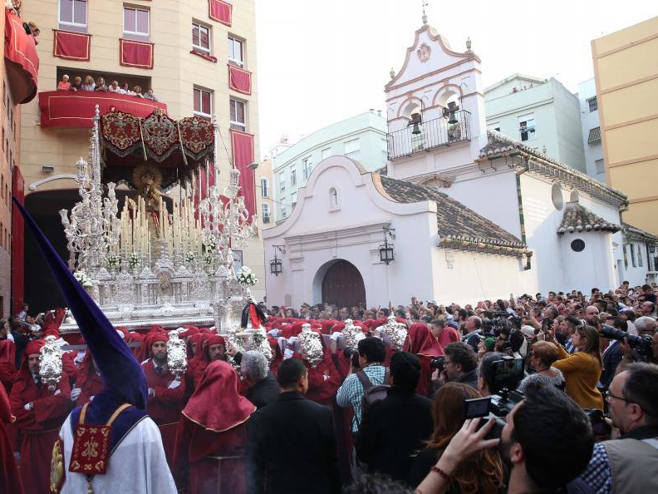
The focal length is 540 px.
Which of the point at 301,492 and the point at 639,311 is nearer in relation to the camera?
the point at 301,492

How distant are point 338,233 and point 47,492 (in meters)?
13.6

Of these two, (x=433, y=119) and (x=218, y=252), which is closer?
(x=218, y=252)

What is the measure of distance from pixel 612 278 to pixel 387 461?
21.1 metres

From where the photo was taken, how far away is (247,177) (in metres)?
22.0

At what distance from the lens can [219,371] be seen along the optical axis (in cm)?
467

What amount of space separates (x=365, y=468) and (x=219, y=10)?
21435 mm

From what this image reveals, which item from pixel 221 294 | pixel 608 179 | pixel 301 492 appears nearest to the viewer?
pixel 301 492

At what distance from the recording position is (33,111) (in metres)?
17.7

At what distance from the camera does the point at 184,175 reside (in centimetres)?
1362

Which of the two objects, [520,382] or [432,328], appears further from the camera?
[432,328]

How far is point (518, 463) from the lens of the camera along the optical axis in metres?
2.01

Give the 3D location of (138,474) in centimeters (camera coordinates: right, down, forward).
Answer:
(-104, 124, 298)

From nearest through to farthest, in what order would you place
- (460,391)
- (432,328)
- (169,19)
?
1. (460,391)
2. (432,328)
3. (169,19)

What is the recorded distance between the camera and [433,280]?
1575 cm

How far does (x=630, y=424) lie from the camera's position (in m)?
2.70

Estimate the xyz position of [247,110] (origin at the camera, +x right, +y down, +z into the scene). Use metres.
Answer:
(-3.40, -5.69, 22.62)

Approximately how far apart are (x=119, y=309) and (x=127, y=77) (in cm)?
1242

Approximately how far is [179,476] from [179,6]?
19475 millimetres

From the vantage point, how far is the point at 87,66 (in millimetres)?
18797

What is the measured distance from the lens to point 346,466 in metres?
6.15

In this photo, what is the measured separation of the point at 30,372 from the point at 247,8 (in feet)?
69.5

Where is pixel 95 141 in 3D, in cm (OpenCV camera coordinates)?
(-476, -215, 1111)
